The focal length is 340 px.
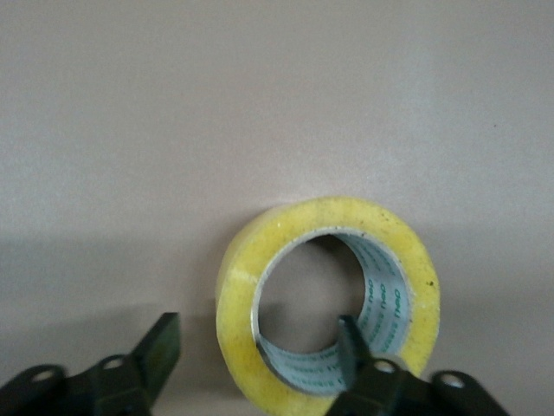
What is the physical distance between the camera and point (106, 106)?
17.2 centimetres

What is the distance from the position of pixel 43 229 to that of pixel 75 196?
0.022m

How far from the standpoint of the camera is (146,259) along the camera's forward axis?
17.4cm

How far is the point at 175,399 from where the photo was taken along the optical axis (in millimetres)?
175

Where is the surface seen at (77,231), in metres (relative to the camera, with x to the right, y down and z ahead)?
(-0.102, 0.010, 0.168)

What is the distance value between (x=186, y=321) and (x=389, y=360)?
0.109 meters

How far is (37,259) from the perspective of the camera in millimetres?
164

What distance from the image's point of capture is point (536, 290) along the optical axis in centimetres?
22.2

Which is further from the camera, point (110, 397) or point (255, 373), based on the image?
point (255, 373)

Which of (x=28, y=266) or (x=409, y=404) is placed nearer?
(x=409, y=404)

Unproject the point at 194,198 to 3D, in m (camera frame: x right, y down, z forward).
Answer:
(-0.046, -0.007, 0.180)

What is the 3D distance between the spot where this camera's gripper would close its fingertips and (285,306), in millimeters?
28

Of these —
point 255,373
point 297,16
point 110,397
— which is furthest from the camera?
point 297,16

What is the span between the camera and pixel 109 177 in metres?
0.171

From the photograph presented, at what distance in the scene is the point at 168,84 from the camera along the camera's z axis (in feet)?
0.585

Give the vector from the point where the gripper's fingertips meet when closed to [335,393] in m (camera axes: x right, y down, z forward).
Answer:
(0.035, 0.019, -0.014)

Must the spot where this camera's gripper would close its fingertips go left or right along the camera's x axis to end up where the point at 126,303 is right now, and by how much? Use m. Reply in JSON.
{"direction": "left", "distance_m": 0.068}

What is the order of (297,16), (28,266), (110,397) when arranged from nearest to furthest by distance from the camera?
(110,397) < (28,266) < (297,16)

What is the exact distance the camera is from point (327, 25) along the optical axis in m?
0.198

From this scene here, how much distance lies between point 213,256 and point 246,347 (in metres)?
0.056

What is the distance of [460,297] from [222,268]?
0.495 ft

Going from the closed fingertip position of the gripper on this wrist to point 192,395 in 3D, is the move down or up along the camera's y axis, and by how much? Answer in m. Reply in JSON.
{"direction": "down", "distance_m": 0.035}

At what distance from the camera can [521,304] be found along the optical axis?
0.720 ft

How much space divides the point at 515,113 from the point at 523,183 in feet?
0.155

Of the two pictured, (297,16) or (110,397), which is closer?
(110,397)

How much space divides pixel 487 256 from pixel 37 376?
23.7 centimetres

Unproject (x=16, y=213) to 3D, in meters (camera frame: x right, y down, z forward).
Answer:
(-0.129, 0.001, 0.163)
